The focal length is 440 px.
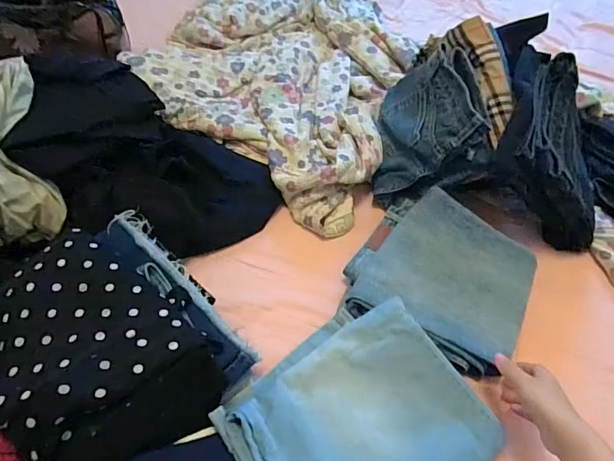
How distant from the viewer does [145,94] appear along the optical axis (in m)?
0.79

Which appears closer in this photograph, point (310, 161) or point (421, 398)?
point (421, 398)

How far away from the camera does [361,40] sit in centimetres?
97.0

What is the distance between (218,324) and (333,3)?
2.811 ft

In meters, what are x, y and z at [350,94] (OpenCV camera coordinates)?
(0.092, -0.284, 0.920)

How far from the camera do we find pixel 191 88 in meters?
0.88

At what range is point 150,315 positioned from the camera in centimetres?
49.3

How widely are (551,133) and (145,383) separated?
2.026 ft

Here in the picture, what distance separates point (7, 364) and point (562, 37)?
131.0 centimetres

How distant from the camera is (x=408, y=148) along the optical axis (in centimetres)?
71.3

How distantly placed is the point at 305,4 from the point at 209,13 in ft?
0.75

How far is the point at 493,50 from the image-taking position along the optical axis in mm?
645

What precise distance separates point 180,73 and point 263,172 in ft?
1.00

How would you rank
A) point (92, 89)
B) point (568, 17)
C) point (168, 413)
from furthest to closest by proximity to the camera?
point (568, 17), point (92, 89), point (168, 413)

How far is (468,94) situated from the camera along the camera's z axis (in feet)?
2.07

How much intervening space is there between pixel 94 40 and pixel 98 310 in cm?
62.6

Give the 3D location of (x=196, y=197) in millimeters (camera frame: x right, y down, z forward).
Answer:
(-181, -54, 741)

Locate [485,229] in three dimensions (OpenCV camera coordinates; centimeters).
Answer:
(27.6, -0.2, 66.6)

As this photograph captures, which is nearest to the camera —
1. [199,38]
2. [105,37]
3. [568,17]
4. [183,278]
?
[183,278]

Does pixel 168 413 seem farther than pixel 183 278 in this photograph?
No

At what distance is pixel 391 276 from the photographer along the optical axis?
2.035ft

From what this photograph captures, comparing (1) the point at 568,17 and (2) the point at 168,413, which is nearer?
(2) the point at 168,413

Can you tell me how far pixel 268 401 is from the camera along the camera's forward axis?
0.53 metres
